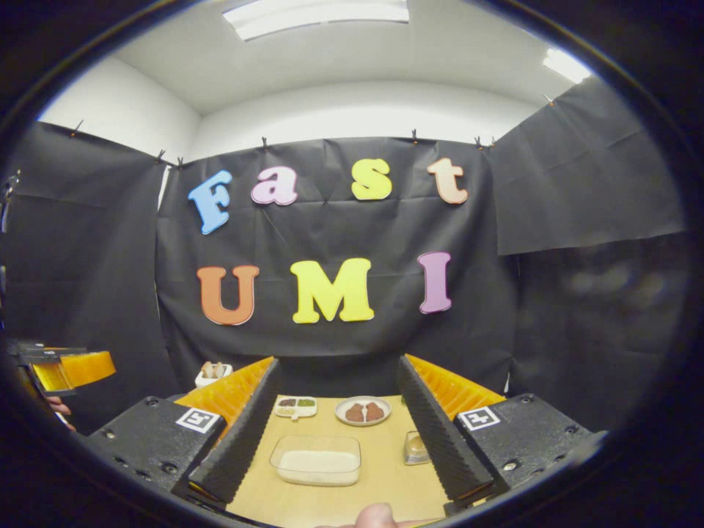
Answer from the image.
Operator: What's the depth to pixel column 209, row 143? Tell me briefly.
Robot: 151.2 cm or so.
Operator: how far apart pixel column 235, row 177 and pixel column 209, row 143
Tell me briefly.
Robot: Roughly 101.4 cm in a straight line.
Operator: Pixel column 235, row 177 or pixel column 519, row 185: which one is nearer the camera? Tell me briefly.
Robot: Pixel column 519, row 185 is the nearer one.
